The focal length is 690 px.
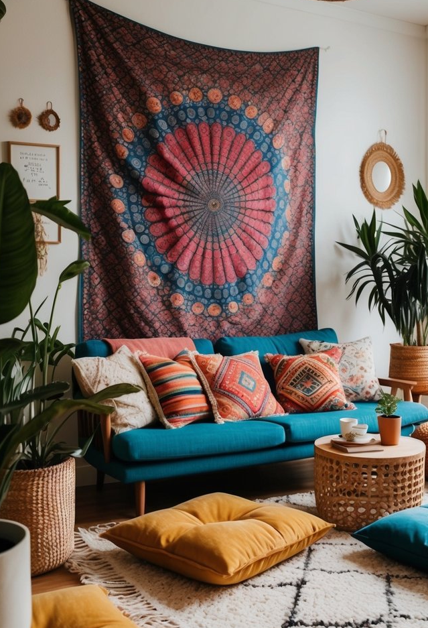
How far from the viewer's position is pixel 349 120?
5.04m

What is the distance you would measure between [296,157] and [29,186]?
186 centimetres

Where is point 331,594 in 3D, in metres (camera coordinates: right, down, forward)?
(0.41, 0.98, 2.47)

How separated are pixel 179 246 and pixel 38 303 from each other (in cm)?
92

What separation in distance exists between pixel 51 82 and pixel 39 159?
0.45 meters

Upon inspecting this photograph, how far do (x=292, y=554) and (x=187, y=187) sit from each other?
2344 millimetres

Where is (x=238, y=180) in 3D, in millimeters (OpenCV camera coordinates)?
(156, -865, 4469)

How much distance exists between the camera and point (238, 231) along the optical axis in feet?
14.7

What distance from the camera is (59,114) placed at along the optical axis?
3.92 meters

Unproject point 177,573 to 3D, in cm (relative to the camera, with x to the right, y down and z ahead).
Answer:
(-13, 96, 264)

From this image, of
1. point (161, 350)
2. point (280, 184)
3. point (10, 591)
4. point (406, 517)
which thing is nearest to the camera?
point (10, 591)

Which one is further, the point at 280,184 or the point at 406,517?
the point at 280,184

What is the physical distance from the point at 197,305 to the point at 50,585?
6.85 feet

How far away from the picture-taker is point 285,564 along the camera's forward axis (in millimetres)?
2751

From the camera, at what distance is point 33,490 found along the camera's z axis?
2750 millimetres

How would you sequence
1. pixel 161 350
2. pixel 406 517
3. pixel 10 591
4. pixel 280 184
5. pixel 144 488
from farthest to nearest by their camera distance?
1. pixel 280 184
2. pixel 161 350
3. pixel 144 488
4. pixel 406 517
5. pixel 10 591

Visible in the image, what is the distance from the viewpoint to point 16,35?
3.78 m

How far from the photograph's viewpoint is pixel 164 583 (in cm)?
258

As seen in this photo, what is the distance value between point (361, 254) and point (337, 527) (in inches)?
86.0

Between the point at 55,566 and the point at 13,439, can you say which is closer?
the point at 13,439

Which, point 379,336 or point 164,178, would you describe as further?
point 379,336

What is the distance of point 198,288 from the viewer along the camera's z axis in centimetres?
435

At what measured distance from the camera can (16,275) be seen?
5.01 ft
